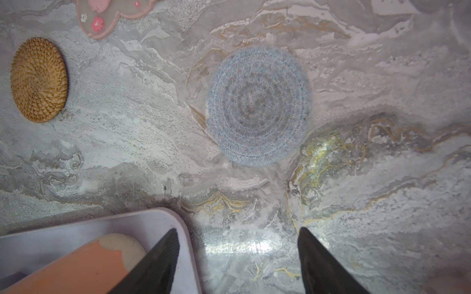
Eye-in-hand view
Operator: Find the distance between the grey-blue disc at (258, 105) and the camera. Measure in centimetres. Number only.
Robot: 16.5
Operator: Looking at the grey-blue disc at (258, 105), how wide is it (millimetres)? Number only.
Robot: 103
